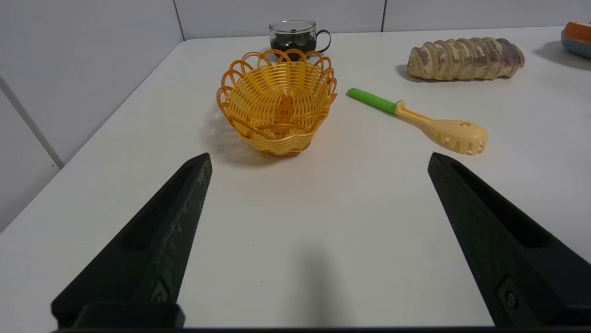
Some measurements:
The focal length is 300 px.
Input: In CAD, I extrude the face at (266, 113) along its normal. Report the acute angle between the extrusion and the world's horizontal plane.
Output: 78°
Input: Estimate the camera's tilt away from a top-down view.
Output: 50°
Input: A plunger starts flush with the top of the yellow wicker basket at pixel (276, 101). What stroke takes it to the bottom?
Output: 3.9cm
